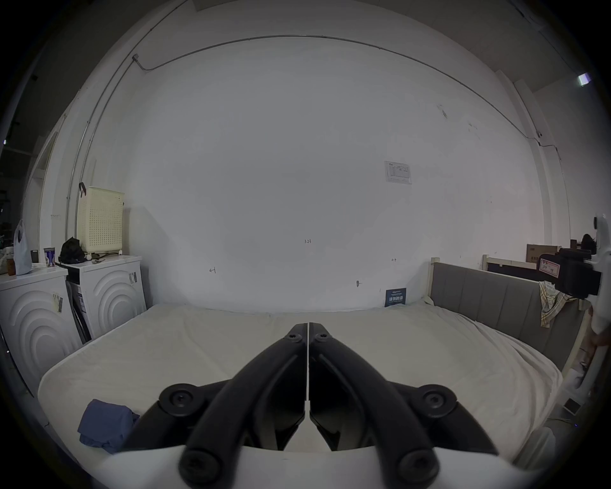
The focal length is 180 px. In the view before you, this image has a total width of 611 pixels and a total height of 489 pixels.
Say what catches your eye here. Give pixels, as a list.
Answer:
- cream basket [99,218]

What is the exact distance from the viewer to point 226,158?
1.093 m

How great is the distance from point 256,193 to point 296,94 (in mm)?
866

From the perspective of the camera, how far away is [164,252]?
109.3cm

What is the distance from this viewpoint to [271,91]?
3.525 ft

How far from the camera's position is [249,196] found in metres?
1.115

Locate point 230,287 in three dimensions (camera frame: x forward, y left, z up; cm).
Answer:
(112.5, 50.1, -28.2)

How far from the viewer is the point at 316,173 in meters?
1.132

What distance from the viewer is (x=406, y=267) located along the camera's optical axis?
1191mm

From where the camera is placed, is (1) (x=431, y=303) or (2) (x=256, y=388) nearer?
(2) (x=256, y=388)

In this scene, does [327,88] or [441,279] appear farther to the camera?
[327,88]

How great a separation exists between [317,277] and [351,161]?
823mm

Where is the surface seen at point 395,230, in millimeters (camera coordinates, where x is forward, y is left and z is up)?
(1176, -627, 102)

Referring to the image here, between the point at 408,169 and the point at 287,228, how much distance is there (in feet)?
3.321

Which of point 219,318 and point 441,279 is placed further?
point 441,279

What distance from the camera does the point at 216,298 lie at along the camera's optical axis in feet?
3.678

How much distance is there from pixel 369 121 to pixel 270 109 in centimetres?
75.1

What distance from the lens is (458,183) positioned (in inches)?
47.23
